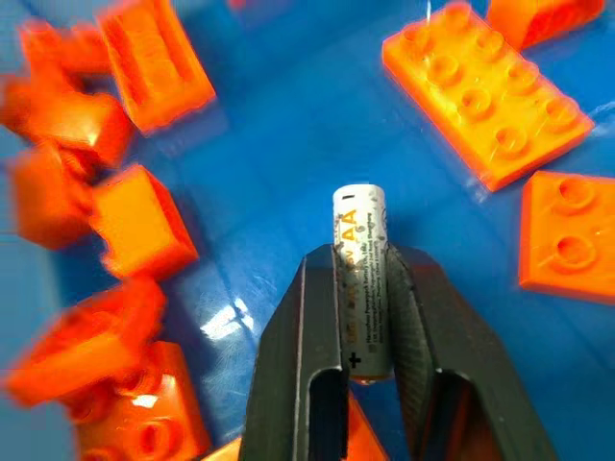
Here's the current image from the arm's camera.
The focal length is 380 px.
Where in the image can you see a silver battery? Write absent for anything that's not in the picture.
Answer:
column 359, row 259
